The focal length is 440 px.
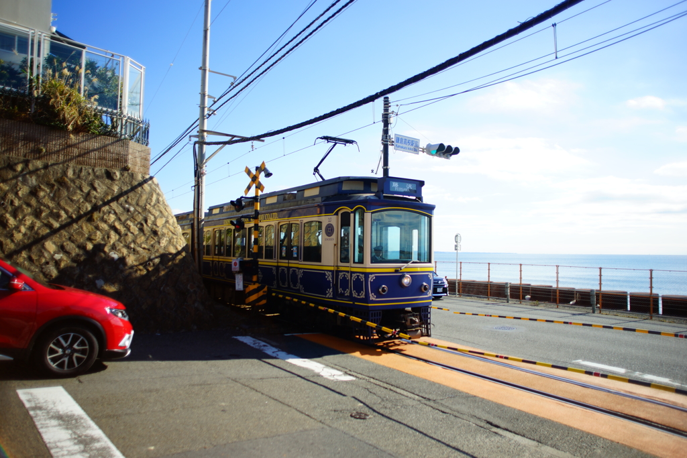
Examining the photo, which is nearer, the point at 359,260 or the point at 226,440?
the point at 226,440

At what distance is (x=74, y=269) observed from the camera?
10.5 m

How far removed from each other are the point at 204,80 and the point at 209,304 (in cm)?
821

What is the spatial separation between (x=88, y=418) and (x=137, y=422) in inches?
21.9

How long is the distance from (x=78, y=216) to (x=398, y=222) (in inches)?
320

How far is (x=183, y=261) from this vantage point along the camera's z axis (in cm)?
1198

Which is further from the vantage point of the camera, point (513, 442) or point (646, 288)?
point (646, 288)

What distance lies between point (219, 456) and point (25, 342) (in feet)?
12.2

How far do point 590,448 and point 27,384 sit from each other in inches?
274

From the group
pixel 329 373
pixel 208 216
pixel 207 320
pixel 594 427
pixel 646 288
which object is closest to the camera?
pixel 594 427

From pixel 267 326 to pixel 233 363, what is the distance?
3.51m

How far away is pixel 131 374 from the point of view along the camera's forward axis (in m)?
6.69

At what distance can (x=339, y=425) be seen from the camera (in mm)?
5004

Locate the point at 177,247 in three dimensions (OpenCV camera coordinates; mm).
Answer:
(-4610, 521, 12188)

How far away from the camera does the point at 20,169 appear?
1108cm

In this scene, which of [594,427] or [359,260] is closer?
[594,427]

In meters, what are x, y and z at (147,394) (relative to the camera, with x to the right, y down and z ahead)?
(-2.58, 2.18, 5.79)

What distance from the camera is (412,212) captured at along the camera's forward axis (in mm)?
9875

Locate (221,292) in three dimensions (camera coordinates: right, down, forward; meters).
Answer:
(-4.68, 2.45, 16.86)

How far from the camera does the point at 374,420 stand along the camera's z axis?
17.2 feet

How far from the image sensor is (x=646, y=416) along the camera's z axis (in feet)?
18.8

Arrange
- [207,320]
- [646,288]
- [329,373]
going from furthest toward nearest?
1. [646,288]
2. [207,320]
3. [329,373]

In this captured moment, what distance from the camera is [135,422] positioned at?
4844 millimetres
